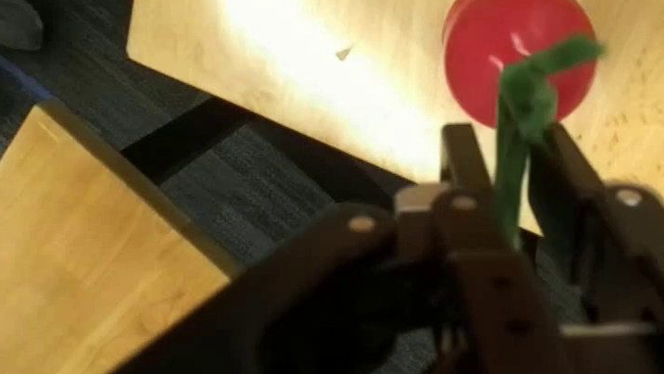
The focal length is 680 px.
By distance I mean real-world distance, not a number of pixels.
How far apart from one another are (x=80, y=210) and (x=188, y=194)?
29.70 inches

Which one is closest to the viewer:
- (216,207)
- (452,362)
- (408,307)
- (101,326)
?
(452,362)

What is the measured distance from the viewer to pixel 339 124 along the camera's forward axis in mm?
290

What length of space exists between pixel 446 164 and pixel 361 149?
0.459 ft

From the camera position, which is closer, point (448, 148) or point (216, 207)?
point (448, 148)

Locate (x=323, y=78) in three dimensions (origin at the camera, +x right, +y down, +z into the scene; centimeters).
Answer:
(-0.3, -4.5, 28.3)

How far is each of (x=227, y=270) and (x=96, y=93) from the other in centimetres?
103.4

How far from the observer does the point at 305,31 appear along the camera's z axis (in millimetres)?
277

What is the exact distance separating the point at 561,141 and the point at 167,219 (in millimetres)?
438

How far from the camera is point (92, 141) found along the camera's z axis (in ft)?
1.850

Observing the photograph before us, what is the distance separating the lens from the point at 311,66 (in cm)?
28.3

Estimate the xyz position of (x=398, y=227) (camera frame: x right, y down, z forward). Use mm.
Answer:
(12, 7, 127)

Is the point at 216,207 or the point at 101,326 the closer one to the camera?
the point at 101,326

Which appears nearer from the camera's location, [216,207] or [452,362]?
[452,362]

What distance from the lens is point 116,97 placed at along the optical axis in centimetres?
145.5

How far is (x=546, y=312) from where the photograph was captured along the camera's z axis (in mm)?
88

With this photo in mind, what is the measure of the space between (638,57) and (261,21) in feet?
0.491

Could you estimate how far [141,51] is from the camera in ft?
1.023

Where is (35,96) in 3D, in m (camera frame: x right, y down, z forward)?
(-0.631, -0.196, 1.538)

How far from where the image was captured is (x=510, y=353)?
0.258 feet

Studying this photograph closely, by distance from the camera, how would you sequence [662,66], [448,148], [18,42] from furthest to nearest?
1. [18,42]
2. [662,66]
3. [448,148]

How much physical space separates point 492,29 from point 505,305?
0.134 m

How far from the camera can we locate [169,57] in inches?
12.12
